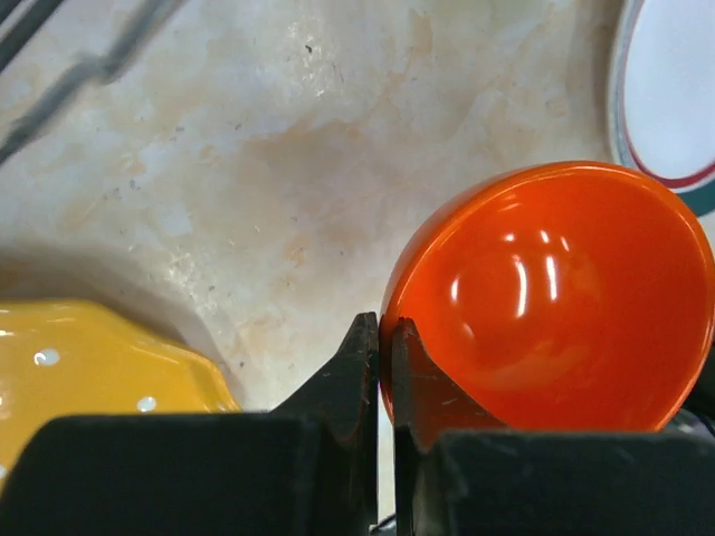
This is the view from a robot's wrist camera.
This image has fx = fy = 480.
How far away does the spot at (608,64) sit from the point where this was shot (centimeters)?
About 26.5cm.

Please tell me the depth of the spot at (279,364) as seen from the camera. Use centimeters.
About 24.9cm.

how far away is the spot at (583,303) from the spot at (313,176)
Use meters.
About 0.126m.

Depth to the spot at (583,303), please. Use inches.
About 6.7in.

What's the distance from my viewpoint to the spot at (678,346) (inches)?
About 6.0in.

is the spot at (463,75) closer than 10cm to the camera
No.

